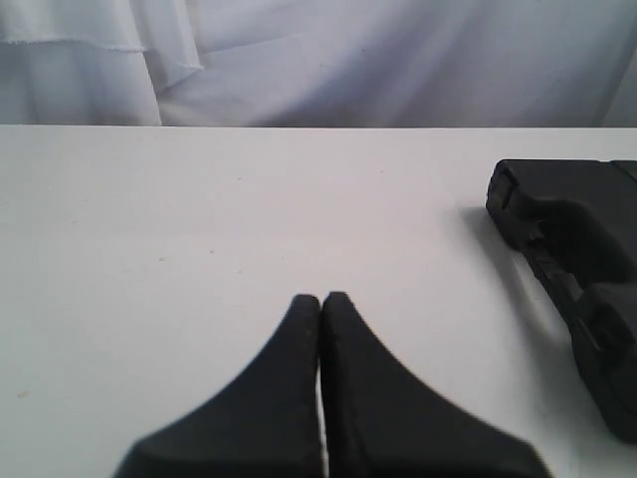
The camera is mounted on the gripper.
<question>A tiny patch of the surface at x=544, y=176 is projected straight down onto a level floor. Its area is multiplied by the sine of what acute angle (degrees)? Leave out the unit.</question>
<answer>89</answer>
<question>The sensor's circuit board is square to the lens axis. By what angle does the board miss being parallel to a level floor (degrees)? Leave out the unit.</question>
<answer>54</answer>
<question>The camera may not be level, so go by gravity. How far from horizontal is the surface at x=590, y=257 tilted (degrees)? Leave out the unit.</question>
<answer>76</answer>
